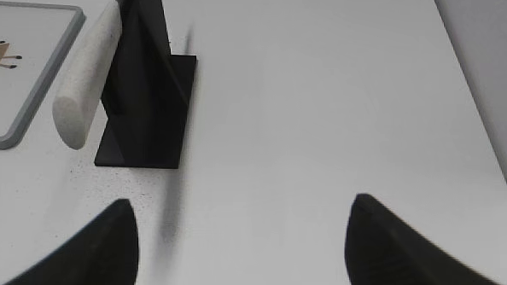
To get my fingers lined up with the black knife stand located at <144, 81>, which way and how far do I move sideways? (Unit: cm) 8.4cm left
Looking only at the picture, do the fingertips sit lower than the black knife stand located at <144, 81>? yes
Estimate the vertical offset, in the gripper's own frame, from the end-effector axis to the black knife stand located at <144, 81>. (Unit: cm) 3.1cm down
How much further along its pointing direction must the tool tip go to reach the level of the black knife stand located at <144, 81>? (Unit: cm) 26.3cm
